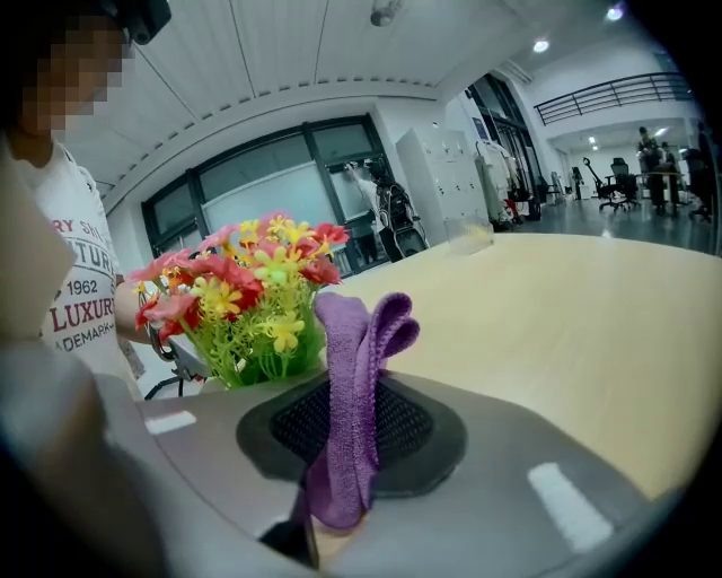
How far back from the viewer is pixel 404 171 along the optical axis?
77.45 inches

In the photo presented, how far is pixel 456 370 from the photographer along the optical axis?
0.162m

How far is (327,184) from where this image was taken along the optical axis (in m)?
2.074

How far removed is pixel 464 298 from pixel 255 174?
2.788 m

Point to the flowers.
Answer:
(243, 298)

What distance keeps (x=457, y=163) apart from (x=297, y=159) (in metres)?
2.148

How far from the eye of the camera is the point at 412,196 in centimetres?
207.7

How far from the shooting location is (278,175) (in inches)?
77.39

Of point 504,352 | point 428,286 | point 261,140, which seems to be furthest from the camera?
point 261,140

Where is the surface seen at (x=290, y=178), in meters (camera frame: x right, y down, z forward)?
(-0.906, -1.447, 2.019)

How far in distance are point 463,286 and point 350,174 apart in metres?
2.408

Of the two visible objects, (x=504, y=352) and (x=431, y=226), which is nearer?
(x=504, y=352)

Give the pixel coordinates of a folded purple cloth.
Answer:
[355,374]

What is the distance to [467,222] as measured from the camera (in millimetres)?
448

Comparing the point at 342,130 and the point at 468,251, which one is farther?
the point at 342,130

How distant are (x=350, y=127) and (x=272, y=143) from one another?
3.973 ft

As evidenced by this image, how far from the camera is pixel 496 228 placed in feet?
7.216

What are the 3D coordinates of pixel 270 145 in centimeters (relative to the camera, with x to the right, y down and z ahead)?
(-124.3, -200.7, 187.5)

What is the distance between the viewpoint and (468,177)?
69.79 inches
